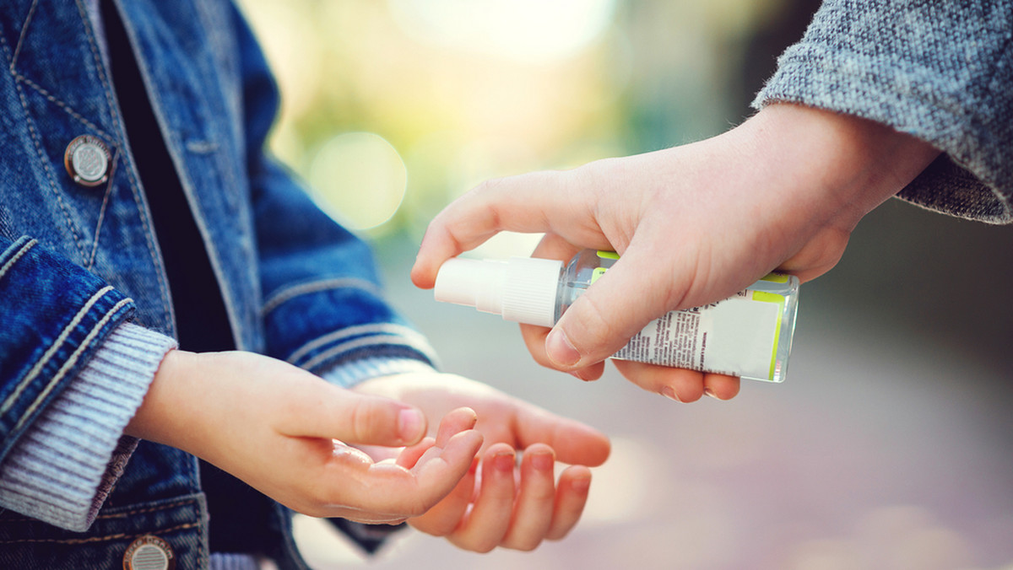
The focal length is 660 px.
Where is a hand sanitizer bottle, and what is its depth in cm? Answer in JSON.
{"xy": [665, 337], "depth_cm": 21.4}
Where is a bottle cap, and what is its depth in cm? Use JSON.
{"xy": [502, 287], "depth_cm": 23.4}
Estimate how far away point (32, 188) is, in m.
0.200
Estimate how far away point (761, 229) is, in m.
0.186
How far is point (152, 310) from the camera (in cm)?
22.2
